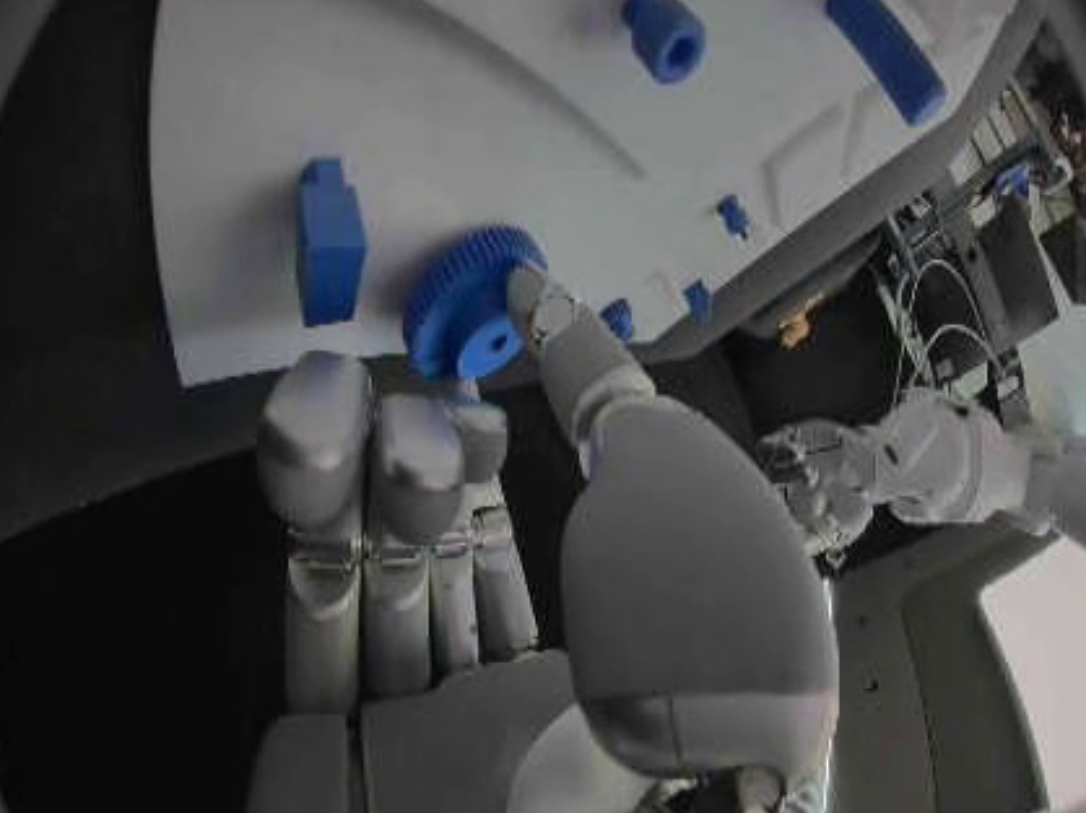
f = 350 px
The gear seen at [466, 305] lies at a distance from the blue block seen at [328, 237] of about 74 mm.
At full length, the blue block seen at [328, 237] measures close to 31 mm.
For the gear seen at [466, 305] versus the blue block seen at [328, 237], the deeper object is the gear.
